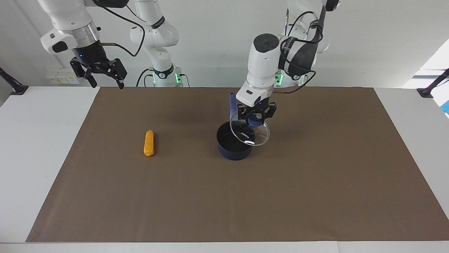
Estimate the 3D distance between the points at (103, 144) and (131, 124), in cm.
15.7
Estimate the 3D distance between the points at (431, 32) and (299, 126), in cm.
155.6
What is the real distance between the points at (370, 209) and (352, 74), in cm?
155.1
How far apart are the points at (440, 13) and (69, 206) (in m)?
2.561
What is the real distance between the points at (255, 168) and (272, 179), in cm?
8.4
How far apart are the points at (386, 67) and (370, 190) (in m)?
1.567
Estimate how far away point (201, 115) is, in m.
1.123
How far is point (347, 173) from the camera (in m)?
0.939
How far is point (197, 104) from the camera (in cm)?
116.8
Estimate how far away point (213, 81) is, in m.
2.053
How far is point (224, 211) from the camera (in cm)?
84.0
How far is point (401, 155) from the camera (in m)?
1.000
